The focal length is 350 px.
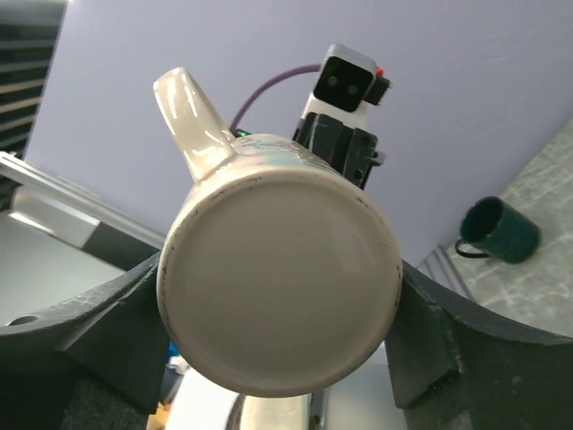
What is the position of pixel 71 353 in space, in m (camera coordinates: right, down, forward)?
(-0.040, 0.025, 0.062)

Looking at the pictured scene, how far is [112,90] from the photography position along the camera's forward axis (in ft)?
2.194

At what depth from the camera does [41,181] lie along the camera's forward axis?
0.747 meters

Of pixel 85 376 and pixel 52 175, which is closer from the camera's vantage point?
pixel 85 376

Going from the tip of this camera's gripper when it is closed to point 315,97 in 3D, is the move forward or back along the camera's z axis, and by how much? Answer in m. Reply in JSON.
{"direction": "forward", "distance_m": 0.149}

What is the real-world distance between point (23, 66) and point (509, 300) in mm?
3338

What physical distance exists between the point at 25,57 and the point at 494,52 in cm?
316.9

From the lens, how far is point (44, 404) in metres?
0.061

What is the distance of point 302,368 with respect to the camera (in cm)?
10.5

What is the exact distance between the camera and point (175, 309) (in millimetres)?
95

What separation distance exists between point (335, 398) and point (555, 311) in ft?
1.832

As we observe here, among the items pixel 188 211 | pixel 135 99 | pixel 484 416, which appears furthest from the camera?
pixel 135 99

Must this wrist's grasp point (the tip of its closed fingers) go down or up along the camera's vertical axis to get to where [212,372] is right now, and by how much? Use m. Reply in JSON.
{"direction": "down", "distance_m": 0.027}

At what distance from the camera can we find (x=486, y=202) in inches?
23.57

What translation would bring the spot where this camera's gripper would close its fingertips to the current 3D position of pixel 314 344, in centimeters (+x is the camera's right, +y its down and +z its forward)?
(1.1, 2.0, -4.6)

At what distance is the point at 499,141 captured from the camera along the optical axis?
0.663 metres

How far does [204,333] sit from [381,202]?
2.218 ft

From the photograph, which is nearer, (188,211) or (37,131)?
(188,211)

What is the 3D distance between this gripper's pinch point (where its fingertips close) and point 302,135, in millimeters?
156

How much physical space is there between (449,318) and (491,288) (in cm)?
61.2

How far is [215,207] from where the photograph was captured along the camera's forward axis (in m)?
0.090

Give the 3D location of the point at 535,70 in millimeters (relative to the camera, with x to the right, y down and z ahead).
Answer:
(420, -248, 603)

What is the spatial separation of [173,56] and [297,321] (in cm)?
65.8

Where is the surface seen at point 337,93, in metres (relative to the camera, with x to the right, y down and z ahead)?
(0.037, -0.099, 0.291)

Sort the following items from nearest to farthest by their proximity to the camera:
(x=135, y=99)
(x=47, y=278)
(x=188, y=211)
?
(x=188, y=211) < (x=135, y=99) < (x=47, y=278)

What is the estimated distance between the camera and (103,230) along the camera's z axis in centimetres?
88.1

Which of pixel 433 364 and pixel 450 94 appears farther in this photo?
pixel 450 94
